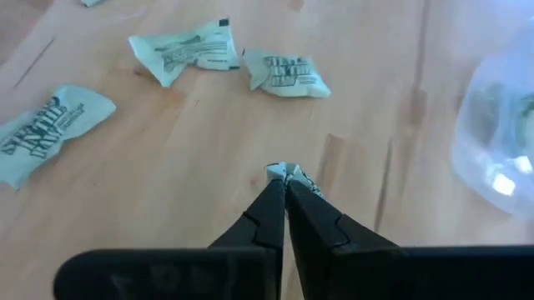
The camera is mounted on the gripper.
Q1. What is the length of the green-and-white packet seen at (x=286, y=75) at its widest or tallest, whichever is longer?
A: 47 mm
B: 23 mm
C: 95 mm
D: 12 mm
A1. A: 47 mm

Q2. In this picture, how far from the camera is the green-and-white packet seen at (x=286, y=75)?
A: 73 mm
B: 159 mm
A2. B: 159 mm

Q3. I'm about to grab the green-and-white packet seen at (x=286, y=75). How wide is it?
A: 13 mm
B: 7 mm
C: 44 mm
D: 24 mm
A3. D: 24 mm

